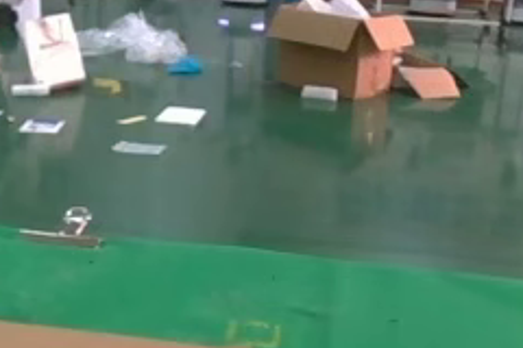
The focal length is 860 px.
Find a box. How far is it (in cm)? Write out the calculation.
Position in the image: (327, 48)
Endpoints: (277, 48), (392, 60)
Apparent size = sqrt((392 - 277)^2 + (60 - 48)^2) = 116 px
True size: about 56.4 cm
Distance = focal length * true size / apparent size = 860 * 56.4 / 116 = 418.1 cm
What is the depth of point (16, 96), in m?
3.717
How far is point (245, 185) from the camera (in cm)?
305.0
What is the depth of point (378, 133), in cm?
363.7
